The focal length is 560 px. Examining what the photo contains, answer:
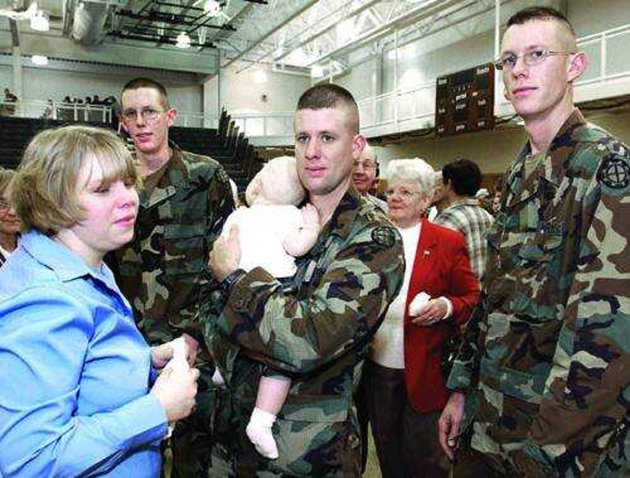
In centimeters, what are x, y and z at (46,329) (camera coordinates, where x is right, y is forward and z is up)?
(-52, 108, -18)

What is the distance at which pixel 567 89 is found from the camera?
165 cm

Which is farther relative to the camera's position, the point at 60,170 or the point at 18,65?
the point at 18,65

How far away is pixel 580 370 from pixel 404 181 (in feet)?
5.98

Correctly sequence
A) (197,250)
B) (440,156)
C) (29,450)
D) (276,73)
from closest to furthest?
(29,450), (197,250), (440,156), (276,73)

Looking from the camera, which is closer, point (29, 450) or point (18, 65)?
point (29, 450)

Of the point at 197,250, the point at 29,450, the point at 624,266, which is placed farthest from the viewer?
the point at 197,250

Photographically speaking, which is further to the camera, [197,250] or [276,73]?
[276,73]

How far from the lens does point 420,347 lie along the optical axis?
282 centimetres

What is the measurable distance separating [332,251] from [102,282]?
0.66 meters

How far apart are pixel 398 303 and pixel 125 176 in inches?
72.1

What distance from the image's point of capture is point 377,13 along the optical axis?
16.8m

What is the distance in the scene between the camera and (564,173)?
5.02 feet

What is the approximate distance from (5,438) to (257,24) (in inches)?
679

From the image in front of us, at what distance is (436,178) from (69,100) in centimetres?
1740

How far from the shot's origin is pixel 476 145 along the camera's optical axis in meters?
14.3

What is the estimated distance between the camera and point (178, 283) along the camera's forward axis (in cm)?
260

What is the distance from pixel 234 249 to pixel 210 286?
17 centimetres

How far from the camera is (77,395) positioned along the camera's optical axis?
1.17 meters

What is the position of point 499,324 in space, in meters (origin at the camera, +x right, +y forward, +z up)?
(0.56, 1.68, -0.26)

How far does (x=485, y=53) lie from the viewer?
14289 millimetres

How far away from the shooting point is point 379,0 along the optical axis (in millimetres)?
13297

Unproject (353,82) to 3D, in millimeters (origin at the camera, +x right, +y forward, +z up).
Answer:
(1377, 19906, 5559)
